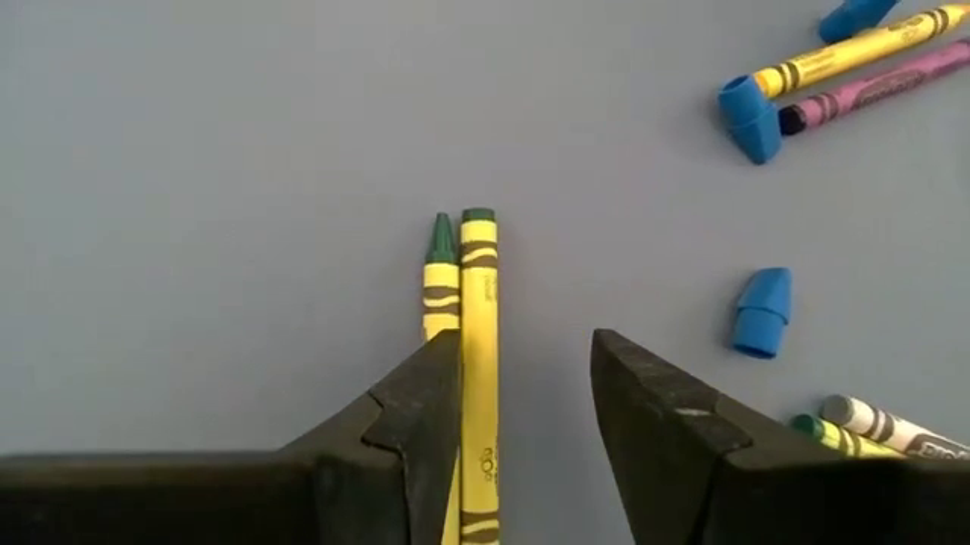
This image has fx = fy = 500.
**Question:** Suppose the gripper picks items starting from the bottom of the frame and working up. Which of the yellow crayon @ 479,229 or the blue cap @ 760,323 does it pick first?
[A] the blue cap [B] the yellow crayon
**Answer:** A

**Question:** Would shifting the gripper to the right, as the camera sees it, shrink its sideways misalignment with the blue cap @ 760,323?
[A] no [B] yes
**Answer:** B

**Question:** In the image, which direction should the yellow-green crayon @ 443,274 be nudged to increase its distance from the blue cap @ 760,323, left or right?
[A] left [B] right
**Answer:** A

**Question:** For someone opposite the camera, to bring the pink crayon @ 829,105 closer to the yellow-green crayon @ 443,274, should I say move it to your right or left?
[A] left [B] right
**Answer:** B

